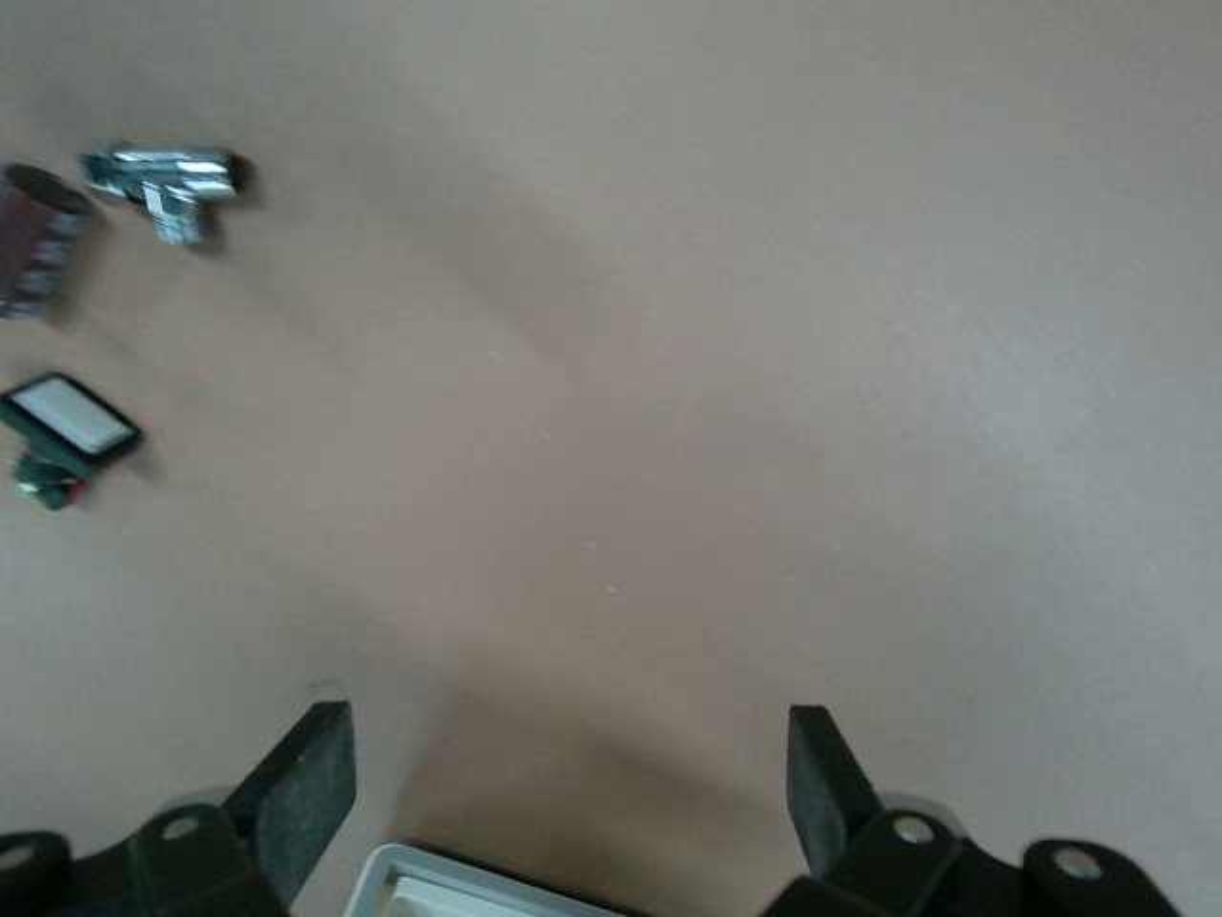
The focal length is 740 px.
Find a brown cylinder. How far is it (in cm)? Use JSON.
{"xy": [44, 214], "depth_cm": 30.1}
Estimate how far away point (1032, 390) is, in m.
0.313
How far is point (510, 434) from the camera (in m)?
0.342
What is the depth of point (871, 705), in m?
0.379
